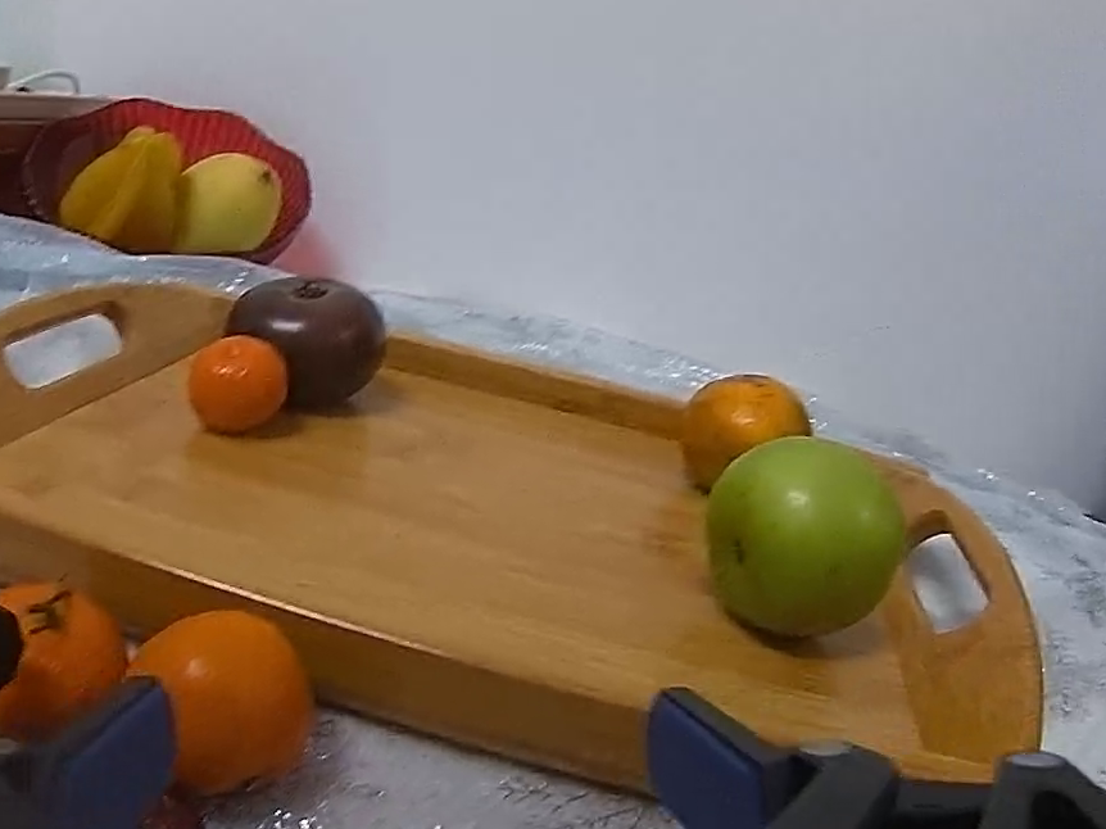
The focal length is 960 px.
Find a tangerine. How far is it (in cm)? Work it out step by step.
Pixel: (234, 679)
Endpoints: (193, 616), (263, 778)
Size in the image = sqrt((263 - 193)^2 + (778 - 616)^2) = 176 px
True size: about 3.6 cm
Distance from the camera = focal length * true size / size in the image = 960 * 3.6 / 176 = 19.6 cm
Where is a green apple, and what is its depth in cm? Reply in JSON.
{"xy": [803, 522], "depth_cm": 24.2}
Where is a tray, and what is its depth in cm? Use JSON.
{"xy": [476, 552], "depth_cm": 29.1}
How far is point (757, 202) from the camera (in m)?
0.708
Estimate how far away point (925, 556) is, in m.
0.334
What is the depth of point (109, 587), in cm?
22.5
